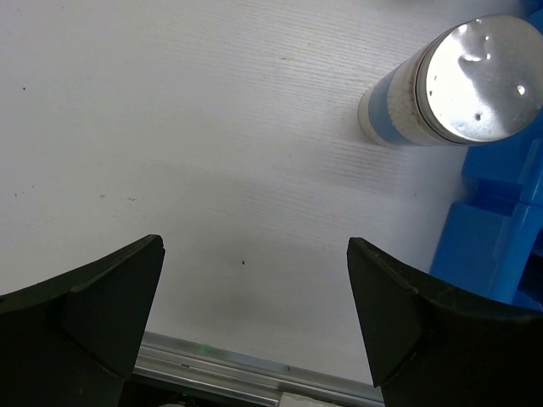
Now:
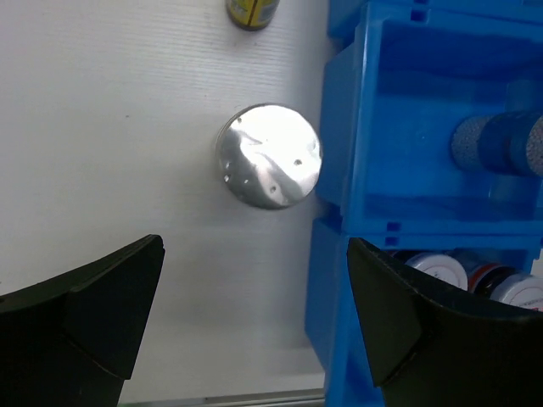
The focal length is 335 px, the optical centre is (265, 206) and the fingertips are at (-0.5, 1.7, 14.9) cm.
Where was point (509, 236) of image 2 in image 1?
out of view
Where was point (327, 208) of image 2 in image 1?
[472, 191]
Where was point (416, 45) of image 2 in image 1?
out of view
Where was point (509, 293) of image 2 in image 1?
out of view
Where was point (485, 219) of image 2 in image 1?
out of view
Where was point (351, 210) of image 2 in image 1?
[540, 175]
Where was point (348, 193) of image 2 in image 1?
[538, 156]
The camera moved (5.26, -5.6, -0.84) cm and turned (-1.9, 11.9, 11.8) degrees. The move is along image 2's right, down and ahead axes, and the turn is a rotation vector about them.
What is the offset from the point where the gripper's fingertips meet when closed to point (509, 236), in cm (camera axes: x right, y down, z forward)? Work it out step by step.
Match in image 1: out of view, so can't triangulate
Depth by eye ≈ 25.6 cm
Right of the camera ≈ 19.0 cm
Down from the camera ≈ 2.3 cm
Offset = (right, down, depth) - fingertips = (19.0, 2.3, 25.6) - (-0.5, 1.7, 14.9) = (19.5, 0.6, 10.7) cm
Would closing now pinch that exact spot? no
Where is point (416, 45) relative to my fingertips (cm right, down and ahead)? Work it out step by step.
Match in image 1: out of view, so can't triangulate
Depth by eye ≈ 25.2 cm
Right of the camera ≈ 11.5 cm
Down from the camera ≈ -12.3 cm
Offset = (right, down, depth) - fingertips = (11.5, -12.3, 25.2) - (-0.5, 1.7, 14.9) = (12.0, -14.0, 10.3) cm
Would closing now pinch that exact spot? no
